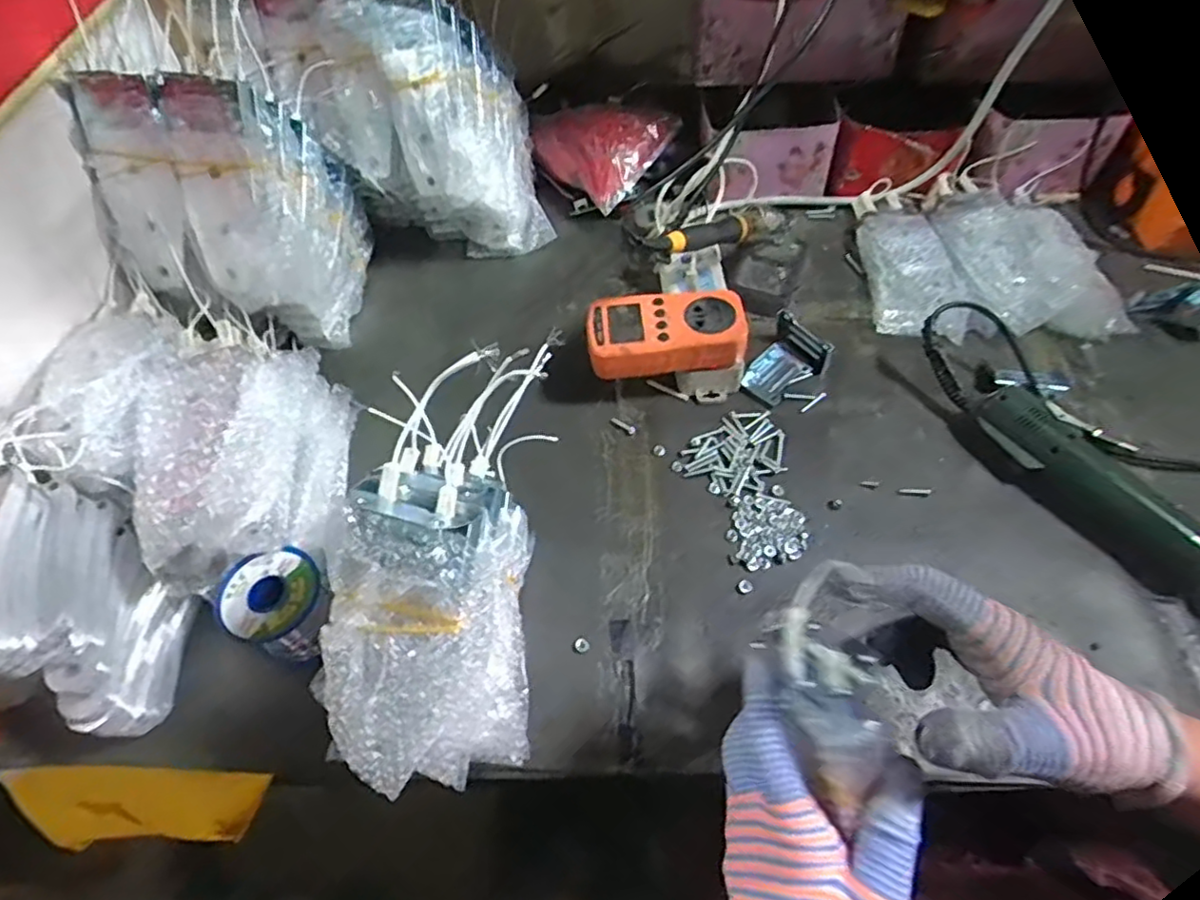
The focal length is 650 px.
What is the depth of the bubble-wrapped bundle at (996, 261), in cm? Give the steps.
Endpoints: (857, 229), (1135, 332)
Actual span ≈ 28.8 cm
Span in pixels = √((1135 - 857)² + (332 - 229)²) = 296 px
Depth = focal length × actual span / span in pixels = 650 × 28.8 / 296 = 63.2 cm
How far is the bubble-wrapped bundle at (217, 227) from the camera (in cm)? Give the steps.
Endpoints: (75, 143), (373, 247)
Actual span ≈ 27.0 cm
Span in pixels = √((373 - 75)² + (247 - 143)²) = 316 px
Depth = focal length × actual span / span in pixels = 650 × 27.0 / 316 = 55.5 cm
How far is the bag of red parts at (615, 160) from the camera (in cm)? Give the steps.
Endpoints: (531, 125), (682, 124)
Actual span ≈ 16.5 cm
Span in pixels = √((682 - 531)² + (125 - 124)²) = 151 px
Depth = focal length × actual span / span in pixels = 650 × 16.5 / 151 = 71.0 cm
